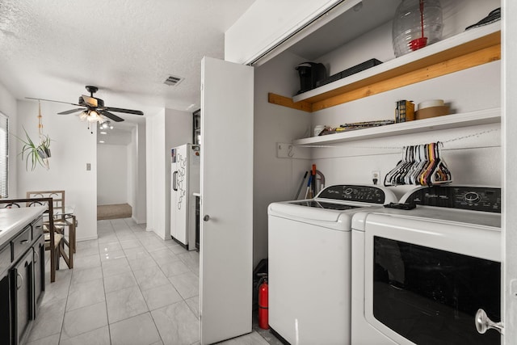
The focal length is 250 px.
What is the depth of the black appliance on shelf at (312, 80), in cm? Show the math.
Endpoints: (305, 61), (305, 92)
True size ~ 28.4 cm
Size in the image = 92 - 61 = 31 px
Depth = focal length * true size / size in the image = 250 * 28.4 / 31 = 229.0 cm
